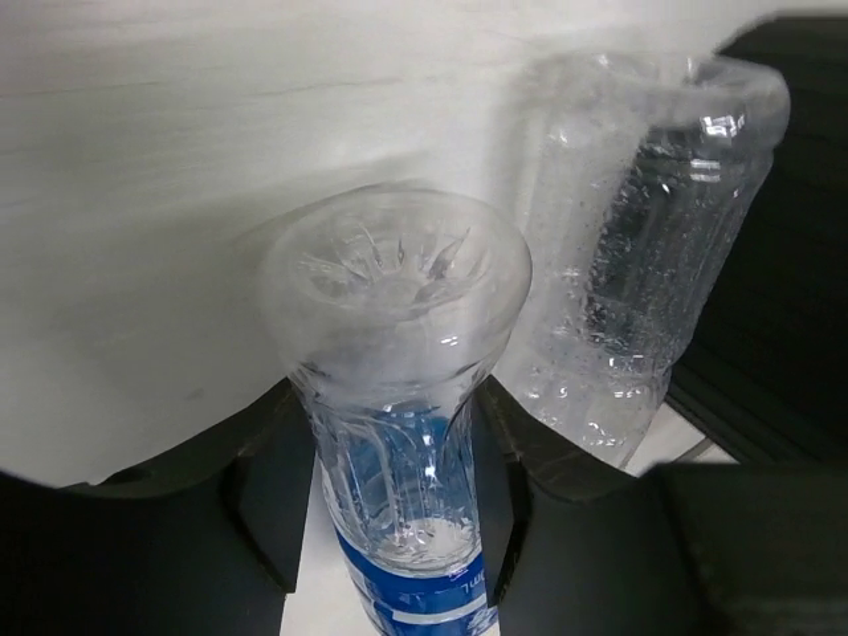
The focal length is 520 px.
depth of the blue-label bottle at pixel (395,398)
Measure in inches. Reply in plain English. Roughly 5.4 in from the viewpoint.
